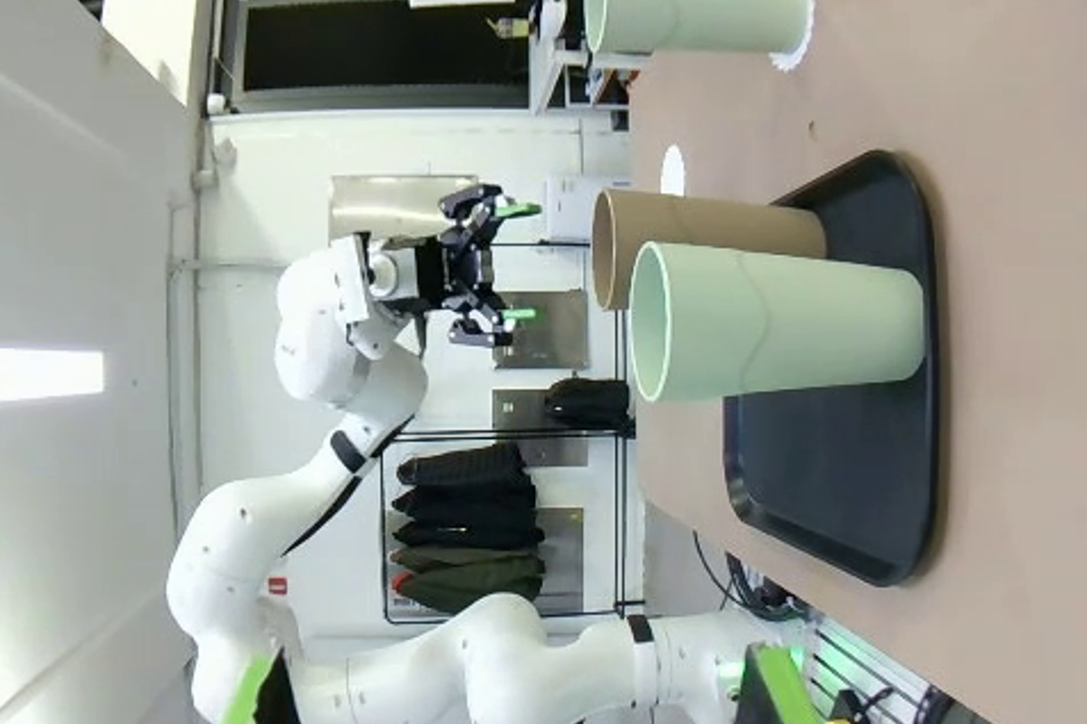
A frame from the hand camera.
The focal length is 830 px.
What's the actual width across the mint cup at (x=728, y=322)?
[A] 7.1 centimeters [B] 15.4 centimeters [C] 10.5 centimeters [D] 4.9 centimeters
[A] 7.1 centimeters
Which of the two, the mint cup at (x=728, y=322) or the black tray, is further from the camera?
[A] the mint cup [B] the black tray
[B] the black tray
